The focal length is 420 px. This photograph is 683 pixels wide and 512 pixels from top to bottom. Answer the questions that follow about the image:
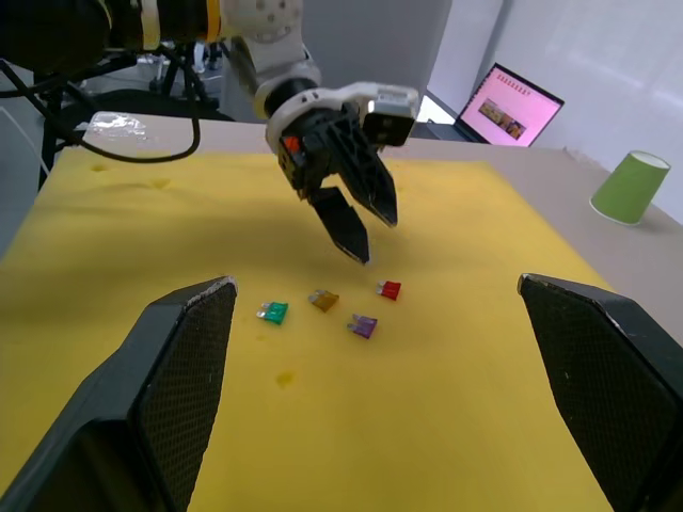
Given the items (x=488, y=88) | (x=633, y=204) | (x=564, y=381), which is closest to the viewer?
(x=564, y=381)

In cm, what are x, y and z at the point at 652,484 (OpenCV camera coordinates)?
(4.6, 3.4, 6.1)

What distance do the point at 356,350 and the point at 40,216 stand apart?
0.898ft

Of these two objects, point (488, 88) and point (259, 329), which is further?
point (488, 88)

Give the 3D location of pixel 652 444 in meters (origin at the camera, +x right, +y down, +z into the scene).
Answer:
(0.045, 0.028, 0.061)

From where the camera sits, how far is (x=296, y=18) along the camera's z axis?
30.1cm

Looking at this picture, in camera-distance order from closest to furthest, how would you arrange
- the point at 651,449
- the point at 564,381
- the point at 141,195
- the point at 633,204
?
the point at 651,449
the point at 564,381
the point at 141,195
the point at 633,204

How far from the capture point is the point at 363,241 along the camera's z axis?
1.112ft

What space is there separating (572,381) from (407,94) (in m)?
0.281

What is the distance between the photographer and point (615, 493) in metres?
0.069

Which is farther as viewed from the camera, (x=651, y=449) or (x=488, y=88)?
(x=488, y=88)

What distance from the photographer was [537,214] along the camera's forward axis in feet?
1.646

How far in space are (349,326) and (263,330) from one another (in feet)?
0.198

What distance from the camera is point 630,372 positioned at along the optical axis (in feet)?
0.212

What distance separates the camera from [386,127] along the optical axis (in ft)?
1.045

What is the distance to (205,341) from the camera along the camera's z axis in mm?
80

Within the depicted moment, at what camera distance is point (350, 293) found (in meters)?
0.324

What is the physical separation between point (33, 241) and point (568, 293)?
0.357 m

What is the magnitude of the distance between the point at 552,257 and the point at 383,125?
238 millimetres

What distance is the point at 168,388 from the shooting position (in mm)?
64

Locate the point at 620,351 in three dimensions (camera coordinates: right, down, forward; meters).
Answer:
(0.045, 0.016, 0.067)

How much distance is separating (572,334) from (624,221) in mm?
588

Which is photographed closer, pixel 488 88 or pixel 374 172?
pixel 374 172
